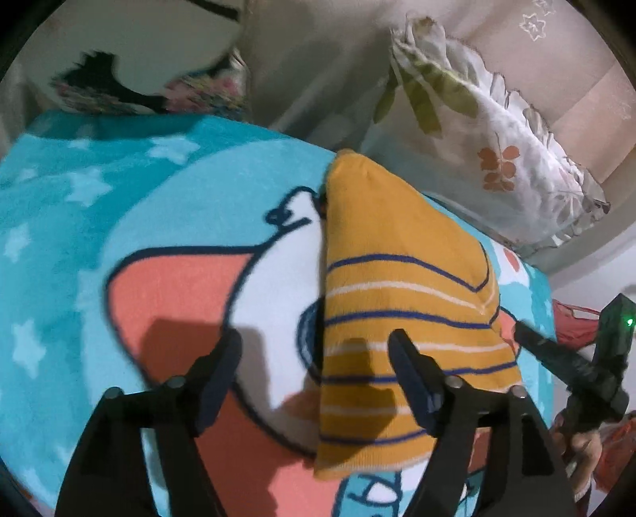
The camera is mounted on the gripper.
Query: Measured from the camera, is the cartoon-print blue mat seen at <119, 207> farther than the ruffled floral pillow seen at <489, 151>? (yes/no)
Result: No.
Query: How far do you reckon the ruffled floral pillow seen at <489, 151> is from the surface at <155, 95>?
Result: 14.0 in.
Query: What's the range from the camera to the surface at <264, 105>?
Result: 9.9 in.
